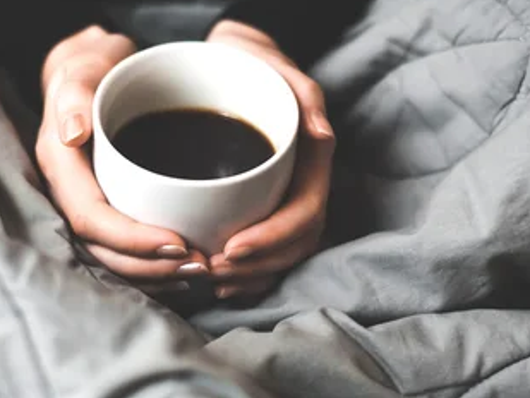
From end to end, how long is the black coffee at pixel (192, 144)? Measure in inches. 3.0 inches.
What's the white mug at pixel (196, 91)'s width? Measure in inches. 3.5 inches.
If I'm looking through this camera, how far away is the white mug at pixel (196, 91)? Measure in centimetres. 57.0 centimetres.
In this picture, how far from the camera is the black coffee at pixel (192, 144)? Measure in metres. 0.569 metres.
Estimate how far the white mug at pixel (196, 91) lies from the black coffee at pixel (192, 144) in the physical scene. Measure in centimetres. 2.5 centimetres.
